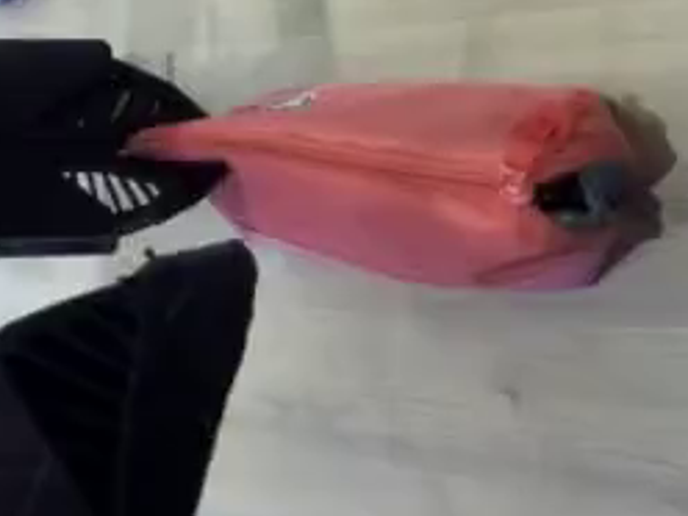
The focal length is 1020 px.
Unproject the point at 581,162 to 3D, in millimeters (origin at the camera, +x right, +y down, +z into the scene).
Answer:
(84, -34, 350)

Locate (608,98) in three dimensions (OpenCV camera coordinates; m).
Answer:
(0.109, -0.066, 0.407)

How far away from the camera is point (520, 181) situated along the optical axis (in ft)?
1.118

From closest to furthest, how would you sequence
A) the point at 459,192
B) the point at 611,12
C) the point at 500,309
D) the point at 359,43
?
1. the point at 459,192
2. the point at 611,12
3. the point at 500,309
4. the point at 359,43

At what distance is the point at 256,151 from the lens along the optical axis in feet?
1.397

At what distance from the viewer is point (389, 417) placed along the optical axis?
48.4 cm

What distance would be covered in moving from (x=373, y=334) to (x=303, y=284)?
51 mm

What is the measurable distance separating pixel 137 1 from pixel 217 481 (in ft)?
0.917

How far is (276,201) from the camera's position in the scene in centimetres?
44.6

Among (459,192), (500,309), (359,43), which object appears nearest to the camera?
(459,192)

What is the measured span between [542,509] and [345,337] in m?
0.129

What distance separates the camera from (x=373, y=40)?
49.1 centimetres

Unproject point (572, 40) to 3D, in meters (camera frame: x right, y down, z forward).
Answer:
(0.097, -0.092, 0.418)

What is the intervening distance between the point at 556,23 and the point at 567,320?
127mm

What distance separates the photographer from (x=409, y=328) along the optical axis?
0.477 m

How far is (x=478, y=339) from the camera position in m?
0.450

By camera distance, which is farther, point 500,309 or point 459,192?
point 500,309

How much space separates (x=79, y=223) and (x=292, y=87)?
139mm

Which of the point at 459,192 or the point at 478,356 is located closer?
the point at 459,192

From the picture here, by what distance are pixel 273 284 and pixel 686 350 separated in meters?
0.226

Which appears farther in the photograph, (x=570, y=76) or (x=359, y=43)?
(x=359, y=43)

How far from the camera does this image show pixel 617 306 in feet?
1.329

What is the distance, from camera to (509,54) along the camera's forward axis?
43.9cm
